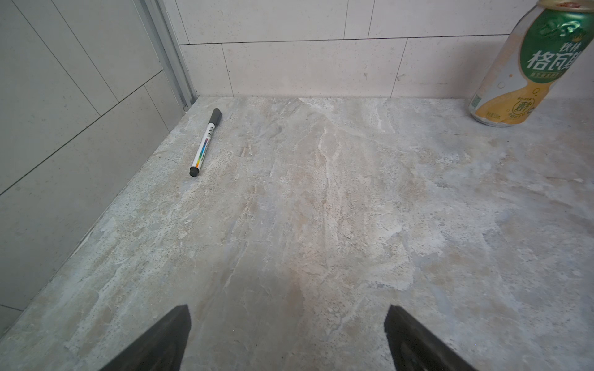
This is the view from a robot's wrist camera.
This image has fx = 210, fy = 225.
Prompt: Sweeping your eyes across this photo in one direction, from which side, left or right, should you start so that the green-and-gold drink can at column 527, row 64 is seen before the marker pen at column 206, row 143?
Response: right

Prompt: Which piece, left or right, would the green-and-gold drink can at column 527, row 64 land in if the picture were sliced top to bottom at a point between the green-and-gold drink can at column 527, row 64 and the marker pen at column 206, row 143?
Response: right

